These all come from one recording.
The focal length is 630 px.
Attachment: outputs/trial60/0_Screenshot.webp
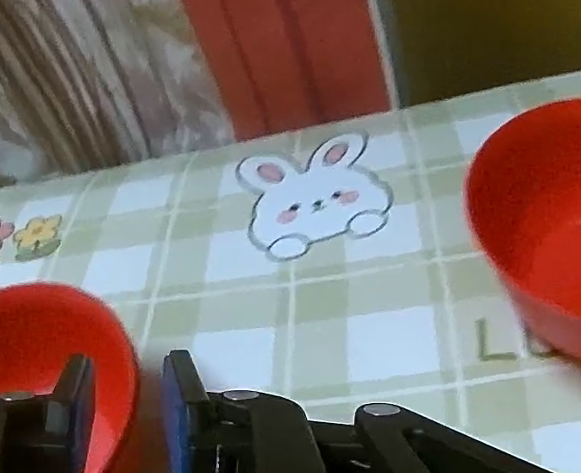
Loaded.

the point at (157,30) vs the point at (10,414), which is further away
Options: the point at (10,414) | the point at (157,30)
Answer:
the point at (157,30)
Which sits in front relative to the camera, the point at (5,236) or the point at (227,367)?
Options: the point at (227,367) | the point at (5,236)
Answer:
the point at (227,367)
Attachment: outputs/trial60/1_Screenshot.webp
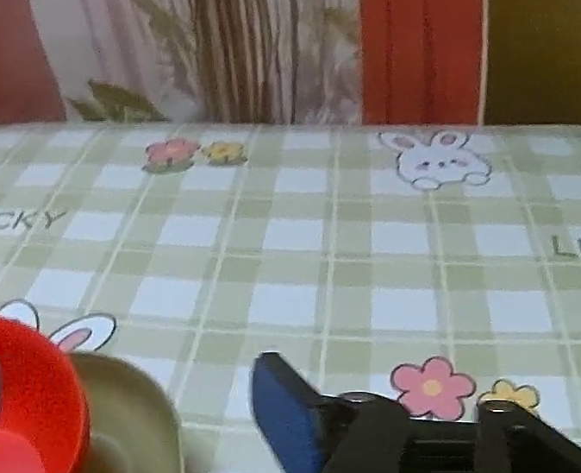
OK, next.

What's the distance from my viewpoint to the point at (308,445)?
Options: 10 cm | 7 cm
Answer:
10 cm
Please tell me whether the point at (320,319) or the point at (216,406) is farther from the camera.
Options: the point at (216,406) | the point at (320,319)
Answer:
the point at (320,319)
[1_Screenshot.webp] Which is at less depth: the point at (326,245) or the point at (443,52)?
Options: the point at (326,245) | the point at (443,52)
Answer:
the point at (326,245)
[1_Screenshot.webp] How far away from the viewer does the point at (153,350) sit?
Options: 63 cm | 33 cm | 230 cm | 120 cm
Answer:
33 cm
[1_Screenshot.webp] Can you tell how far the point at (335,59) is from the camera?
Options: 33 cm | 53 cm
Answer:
53 cm
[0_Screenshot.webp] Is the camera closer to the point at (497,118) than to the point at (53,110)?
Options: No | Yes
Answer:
Yes
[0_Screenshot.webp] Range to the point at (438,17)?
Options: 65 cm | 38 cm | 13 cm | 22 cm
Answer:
38 cm
